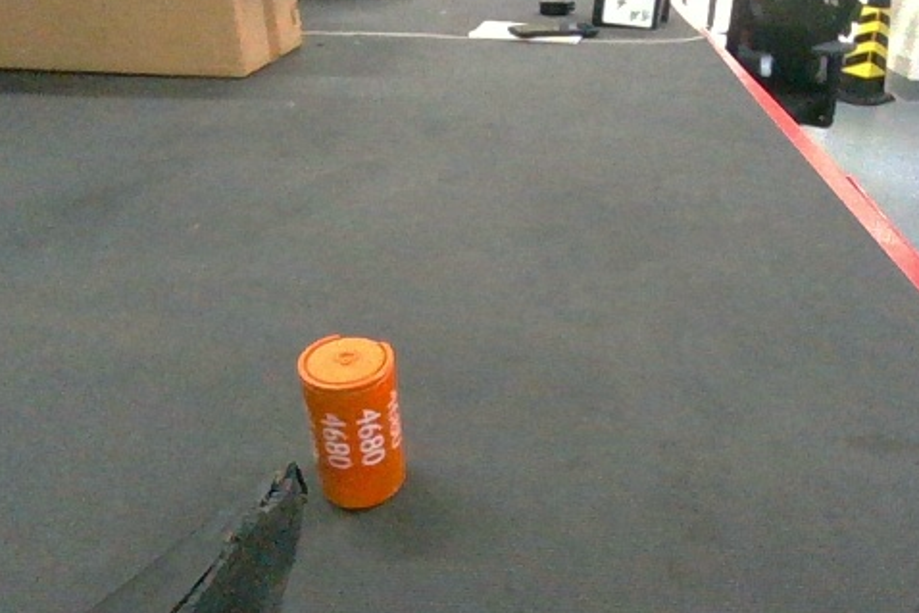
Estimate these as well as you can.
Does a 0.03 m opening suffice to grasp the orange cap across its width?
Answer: No
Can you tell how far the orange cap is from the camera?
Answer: 0.373 m
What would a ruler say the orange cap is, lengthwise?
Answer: 0.091 m
